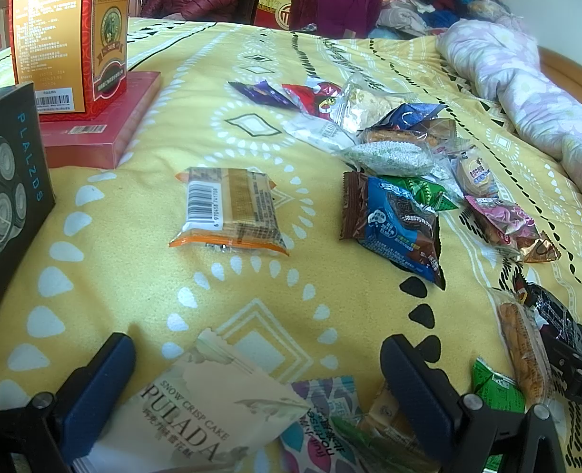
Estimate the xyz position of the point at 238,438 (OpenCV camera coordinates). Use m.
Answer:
(-0.015, 0.062, 0.074)

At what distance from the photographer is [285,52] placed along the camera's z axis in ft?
1.75

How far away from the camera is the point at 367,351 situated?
0.390ft

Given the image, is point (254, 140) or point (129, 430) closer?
point (129, 430)

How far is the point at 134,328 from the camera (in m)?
0.09

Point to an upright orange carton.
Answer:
(67, 37)

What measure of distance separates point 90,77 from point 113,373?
0.625 feet

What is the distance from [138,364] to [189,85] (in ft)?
0.95

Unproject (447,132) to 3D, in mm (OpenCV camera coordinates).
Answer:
(153, -101, 241)

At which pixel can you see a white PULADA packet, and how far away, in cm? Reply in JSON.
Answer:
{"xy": [186, 437], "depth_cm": 7.0}

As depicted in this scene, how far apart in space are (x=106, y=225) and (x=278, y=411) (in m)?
0.11

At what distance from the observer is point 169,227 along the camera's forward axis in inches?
5.11

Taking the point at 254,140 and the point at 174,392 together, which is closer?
the point at 174,392

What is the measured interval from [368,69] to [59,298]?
0.79 m

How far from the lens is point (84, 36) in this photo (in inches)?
4.75

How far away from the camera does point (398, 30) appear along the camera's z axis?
113.6 cm

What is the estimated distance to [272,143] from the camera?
8.52 inches

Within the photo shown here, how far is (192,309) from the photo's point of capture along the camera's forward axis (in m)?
0.11

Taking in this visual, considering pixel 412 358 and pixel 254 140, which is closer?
pixel 412 358
